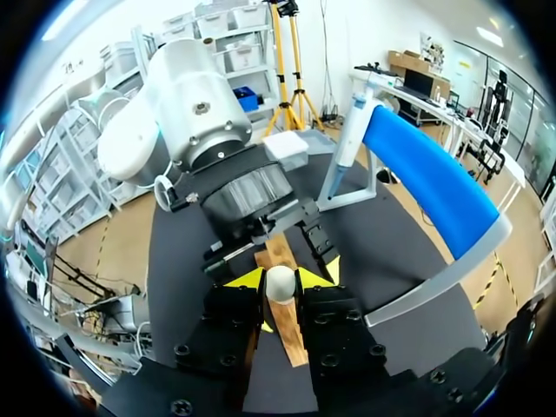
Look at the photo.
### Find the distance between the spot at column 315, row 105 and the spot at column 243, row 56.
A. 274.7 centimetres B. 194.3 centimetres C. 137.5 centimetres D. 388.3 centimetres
C

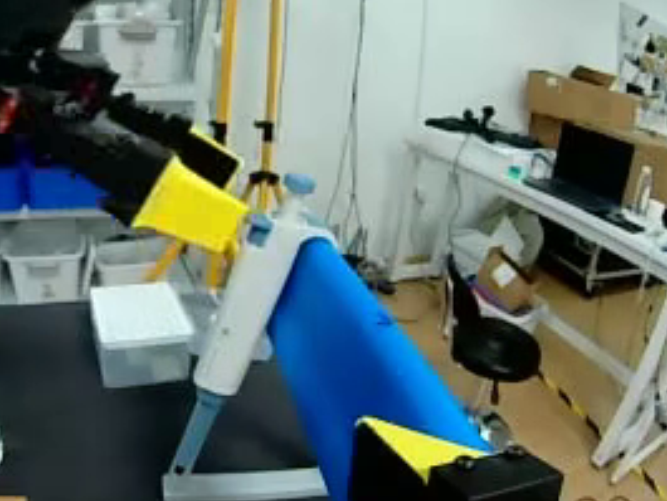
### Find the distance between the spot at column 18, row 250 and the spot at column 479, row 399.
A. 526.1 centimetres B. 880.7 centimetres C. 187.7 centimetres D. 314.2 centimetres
C

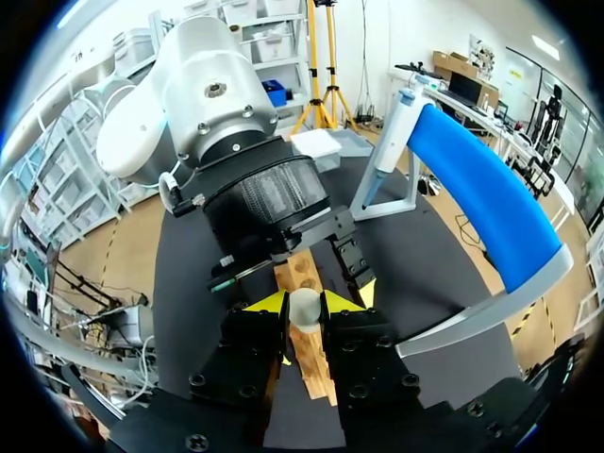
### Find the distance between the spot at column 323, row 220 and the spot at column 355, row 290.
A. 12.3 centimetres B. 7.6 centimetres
B

